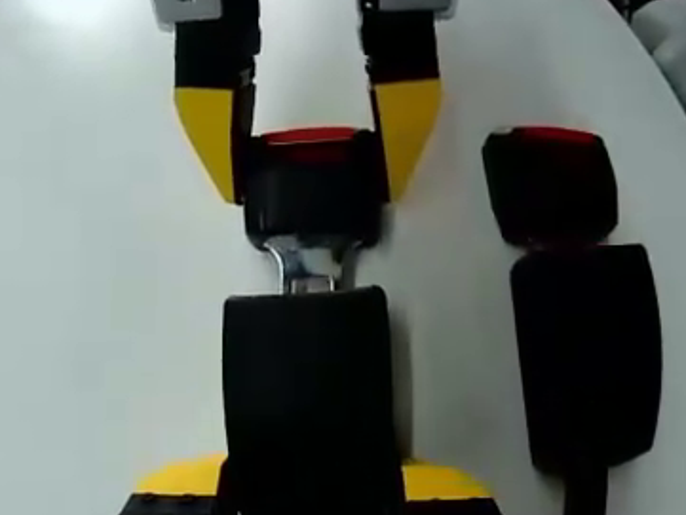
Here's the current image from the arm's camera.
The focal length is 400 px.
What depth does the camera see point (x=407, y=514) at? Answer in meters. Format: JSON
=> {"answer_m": 0.074}
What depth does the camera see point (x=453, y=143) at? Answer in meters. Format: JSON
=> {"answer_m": 0.167}
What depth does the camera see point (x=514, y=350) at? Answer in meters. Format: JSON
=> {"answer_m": 0.133}
